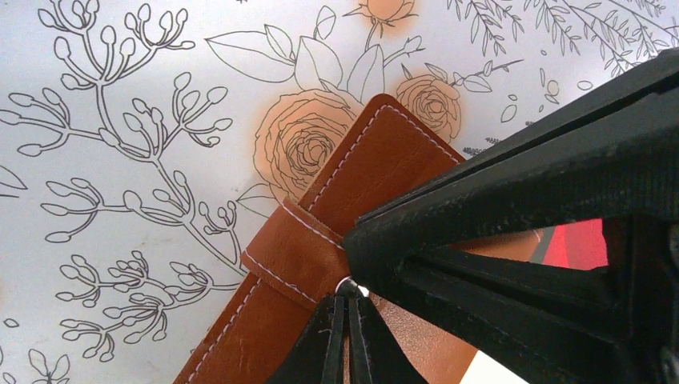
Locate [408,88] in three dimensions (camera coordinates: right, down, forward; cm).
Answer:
(2.3, -3.4, 11.6)

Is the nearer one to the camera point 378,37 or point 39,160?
point 39,160

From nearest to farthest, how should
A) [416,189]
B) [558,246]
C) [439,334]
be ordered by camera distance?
[416,189], [439,334], [558,246]

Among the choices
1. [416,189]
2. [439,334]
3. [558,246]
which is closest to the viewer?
[416,189]

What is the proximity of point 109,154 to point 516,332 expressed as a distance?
0.11m

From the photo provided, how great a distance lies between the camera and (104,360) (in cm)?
9.4

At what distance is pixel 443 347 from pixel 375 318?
46 mm

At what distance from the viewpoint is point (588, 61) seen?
0.14m

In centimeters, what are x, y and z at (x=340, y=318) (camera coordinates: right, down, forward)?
(0.0, 2.9, 7.9)

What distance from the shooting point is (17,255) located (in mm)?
88

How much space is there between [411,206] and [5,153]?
0.10 meters

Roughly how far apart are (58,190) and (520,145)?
0.11 meters

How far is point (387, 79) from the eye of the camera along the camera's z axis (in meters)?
0.11

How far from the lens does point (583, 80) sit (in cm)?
13.8

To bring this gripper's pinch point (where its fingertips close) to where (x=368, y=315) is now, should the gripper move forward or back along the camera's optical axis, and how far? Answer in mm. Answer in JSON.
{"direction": "back", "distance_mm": 17}

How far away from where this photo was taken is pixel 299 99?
10.6 cm

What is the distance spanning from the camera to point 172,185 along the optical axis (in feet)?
0.32

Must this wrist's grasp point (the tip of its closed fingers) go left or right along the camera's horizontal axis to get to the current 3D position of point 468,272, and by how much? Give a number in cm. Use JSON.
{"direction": "right", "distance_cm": 3.0}

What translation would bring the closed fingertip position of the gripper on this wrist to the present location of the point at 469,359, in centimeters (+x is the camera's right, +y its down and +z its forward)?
(4.1, 2.2, 1.9)

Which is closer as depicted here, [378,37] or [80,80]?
[80,80]

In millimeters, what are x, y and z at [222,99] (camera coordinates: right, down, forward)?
(-34, -26, 100)

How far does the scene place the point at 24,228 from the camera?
3.45 inches

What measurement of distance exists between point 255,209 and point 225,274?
0.02 metres

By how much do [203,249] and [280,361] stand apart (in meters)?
0.04

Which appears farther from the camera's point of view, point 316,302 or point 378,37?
point 378,37

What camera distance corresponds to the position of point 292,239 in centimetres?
9.2

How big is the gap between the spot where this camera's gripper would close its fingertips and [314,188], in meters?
0.04
